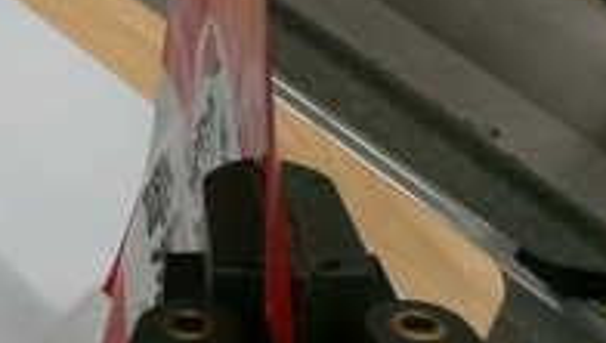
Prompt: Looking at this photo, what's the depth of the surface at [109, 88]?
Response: About 429mm.

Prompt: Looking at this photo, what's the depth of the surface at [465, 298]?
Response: About 469mm.

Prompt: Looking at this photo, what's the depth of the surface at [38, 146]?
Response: About 384mm.

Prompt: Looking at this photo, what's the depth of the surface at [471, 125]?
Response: About 1522mm.

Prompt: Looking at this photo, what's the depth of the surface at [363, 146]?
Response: About 1358mm.

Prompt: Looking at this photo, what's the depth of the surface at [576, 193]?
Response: About 1517mm.

